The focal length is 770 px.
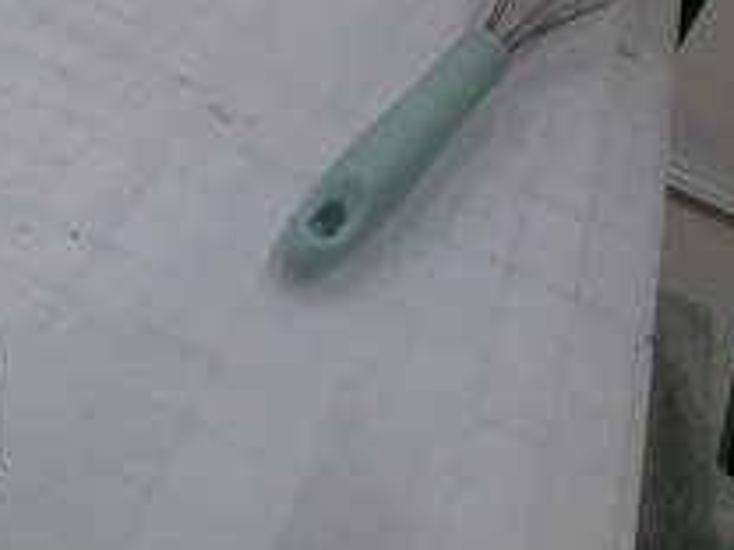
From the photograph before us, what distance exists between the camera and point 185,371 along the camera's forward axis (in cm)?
20.6

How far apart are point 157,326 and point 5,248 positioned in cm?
5.0

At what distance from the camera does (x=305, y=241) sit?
227 millimetres

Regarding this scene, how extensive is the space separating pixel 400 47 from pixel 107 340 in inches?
7.24

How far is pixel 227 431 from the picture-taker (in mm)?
199

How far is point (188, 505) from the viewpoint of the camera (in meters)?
0.185

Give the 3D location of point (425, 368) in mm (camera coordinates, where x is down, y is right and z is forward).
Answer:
(28, 16, 230)

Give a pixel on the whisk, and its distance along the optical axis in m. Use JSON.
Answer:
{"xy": [467, 82], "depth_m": 0.280}

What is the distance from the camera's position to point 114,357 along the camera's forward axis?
201mm

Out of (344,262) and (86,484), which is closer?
(86,484)

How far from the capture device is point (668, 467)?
368 mm

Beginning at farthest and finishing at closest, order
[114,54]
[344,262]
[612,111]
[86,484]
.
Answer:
[612,111] > [114,54] > [344,262] > [86,484]

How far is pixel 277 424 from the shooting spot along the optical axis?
20.5 centimetres

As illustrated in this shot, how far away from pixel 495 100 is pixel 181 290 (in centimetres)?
16.2

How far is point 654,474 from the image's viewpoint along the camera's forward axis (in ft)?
1.209

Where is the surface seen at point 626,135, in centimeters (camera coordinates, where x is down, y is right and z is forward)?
(-5.7, 10.5, 32.8)

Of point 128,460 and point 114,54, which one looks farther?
point 114,54

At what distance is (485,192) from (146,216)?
122mm
